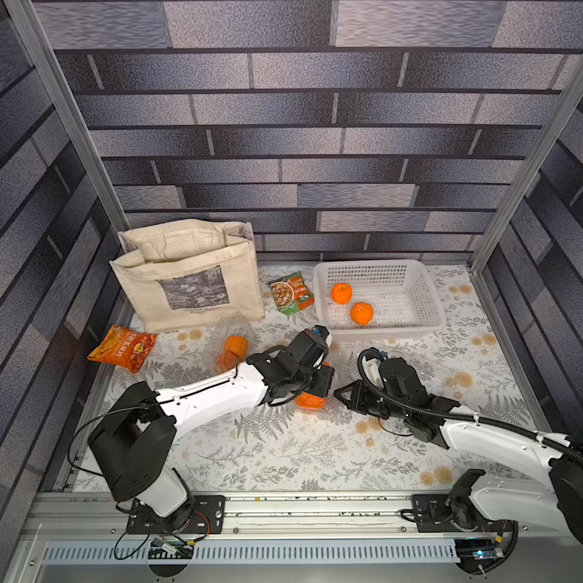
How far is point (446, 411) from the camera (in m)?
0.62
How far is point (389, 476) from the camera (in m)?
0.81
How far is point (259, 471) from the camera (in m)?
0.81
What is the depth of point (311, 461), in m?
0.83
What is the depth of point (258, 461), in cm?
82.9
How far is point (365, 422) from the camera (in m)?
0.89
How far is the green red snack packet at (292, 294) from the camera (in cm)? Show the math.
Edges: (283, 277), (300, 311)
Real size ≈ 12.7 cm
Size in pixels = √((300 − 283)² + (311 − 277)²) = 38 px
Focal length ≈ 350 px
Distance from the camera = focal length × real size / size in pixels = 350 × 12.7 / 38 = 117.0 cm
